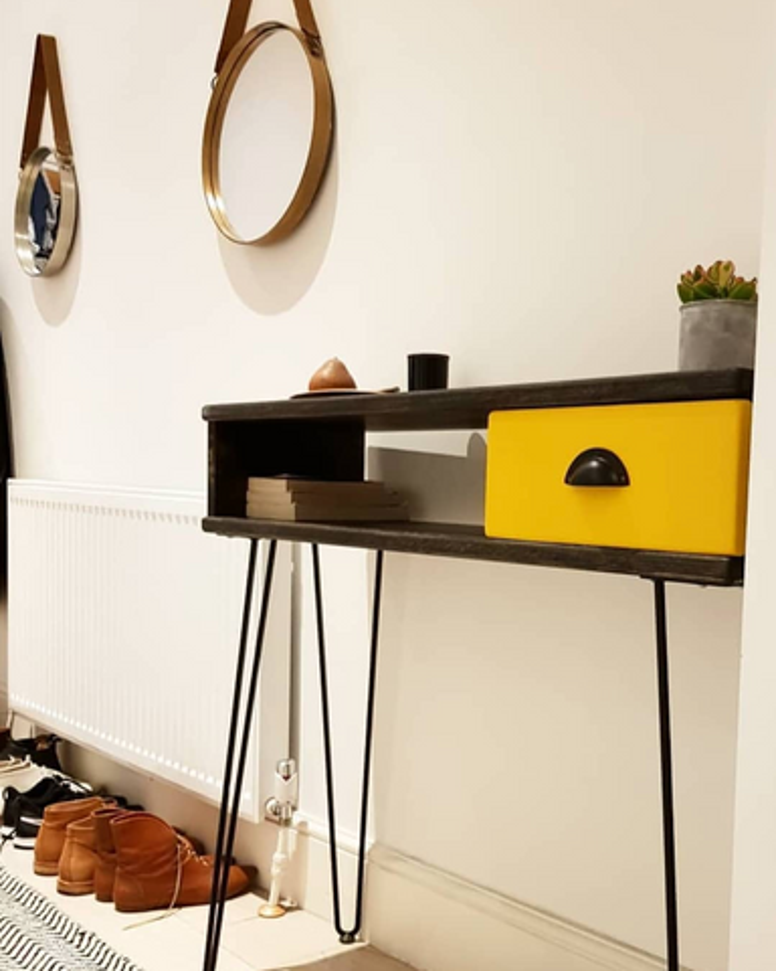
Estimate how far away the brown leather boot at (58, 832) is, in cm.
206.8
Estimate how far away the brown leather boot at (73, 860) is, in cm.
195.8
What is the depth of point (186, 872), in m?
1.892
